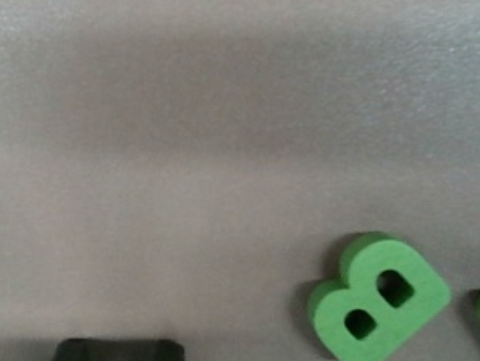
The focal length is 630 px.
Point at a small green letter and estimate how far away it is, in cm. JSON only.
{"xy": [364, 313], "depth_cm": 15.5}
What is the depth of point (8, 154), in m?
0.15
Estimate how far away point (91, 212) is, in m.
0.15
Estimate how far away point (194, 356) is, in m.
0.16
